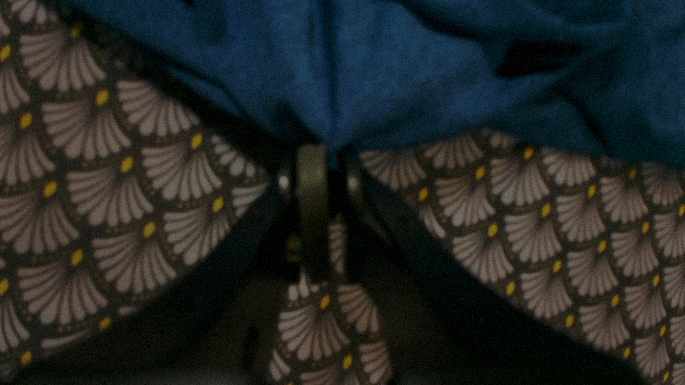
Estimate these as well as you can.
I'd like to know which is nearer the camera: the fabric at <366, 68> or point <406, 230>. Point <406, 230>
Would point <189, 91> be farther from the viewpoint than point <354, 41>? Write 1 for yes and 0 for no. 1
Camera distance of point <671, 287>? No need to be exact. 0.17 m
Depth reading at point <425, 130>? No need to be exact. 0.12 m
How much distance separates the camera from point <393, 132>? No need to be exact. 0.12 m
